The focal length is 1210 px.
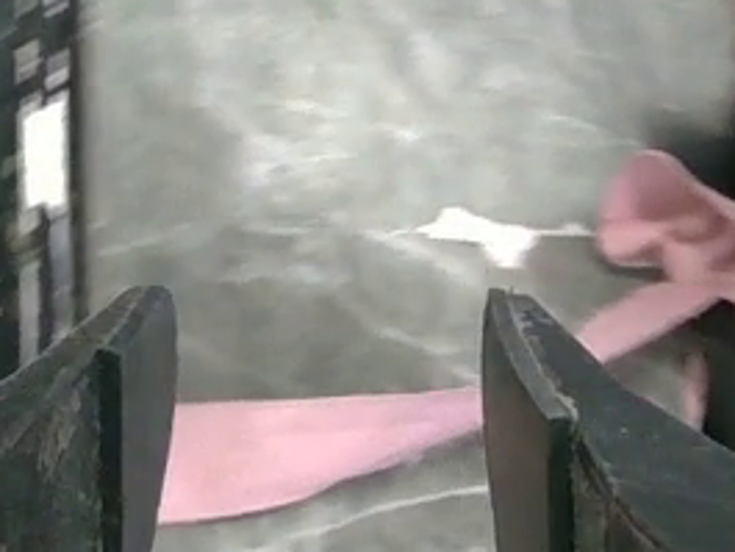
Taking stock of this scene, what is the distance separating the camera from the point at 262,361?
1.115 feet

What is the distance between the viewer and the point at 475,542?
0.350 meters

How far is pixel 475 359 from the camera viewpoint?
1.206 ft

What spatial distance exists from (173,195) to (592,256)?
0.141m

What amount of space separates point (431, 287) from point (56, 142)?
0.119 meters

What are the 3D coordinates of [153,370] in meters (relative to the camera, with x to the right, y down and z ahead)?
(-0.024, 0.010, 0.138)

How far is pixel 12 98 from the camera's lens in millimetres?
333

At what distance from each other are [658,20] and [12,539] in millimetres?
396

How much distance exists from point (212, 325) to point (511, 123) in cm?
12.8

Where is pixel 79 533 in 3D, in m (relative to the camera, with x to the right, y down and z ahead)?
(-0.025, 0.022, 0.105)

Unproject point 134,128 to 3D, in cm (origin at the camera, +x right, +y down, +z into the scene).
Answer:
(-6.7, -4.3, 34.5)

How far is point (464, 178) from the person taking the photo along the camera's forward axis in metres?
0.385

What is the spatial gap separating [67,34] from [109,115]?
0.027 m

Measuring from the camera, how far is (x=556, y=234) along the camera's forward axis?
1.291 feet

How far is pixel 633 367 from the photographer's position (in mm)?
383

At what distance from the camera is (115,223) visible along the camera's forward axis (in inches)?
13.18

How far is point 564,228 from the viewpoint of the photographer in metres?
0.395
